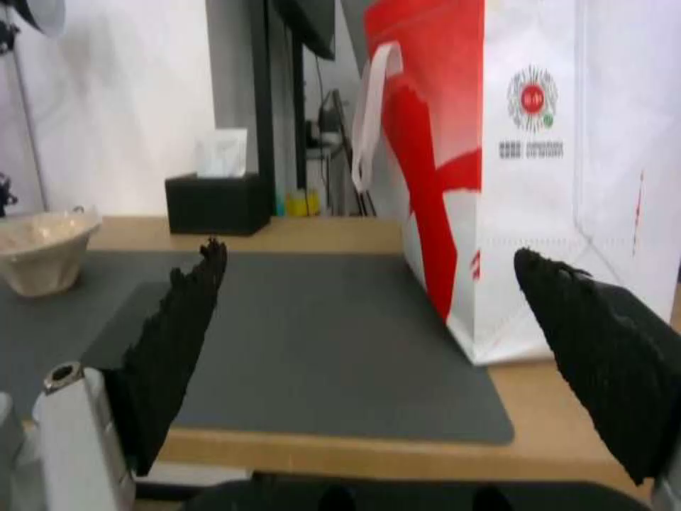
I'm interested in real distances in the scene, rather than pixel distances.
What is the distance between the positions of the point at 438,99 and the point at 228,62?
0.79 m

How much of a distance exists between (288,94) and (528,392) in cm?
125.0

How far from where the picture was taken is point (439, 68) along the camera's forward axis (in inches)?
13.01

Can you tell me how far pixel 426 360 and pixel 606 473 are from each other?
155 millimetres

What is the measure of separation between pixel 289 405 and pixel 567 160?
11.85 inches

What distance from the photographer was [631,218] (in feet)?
1.04

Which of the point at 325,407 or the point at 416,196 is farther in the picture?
the point at 416,196

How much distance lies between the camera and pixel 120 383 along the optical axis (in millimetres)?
68

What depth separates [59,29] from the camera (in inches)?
30.02

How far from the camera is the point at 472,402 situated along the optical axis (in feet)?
0.99

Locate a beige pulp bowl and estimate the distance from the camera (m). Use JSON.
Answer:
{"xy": [44, 248], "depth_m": 0.447}

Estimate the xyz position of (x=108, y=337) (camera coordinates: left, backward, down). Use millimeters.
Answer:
(50, -74, 13)

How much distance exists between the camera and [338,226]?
0.81 m

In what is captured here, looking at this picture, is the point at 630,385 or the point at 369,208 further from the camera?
the point at 369,208

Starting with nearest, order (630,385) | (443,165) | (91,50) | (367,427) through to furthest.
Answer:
(630,385) → (367,427) → (443,165) → (91,50)

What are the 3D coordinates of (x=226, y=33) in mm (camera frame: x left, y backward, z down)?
(310, -926, -459)

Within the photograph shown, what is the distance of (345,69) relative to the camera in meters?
2.82

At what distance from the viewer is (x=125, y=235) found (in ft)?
2.54
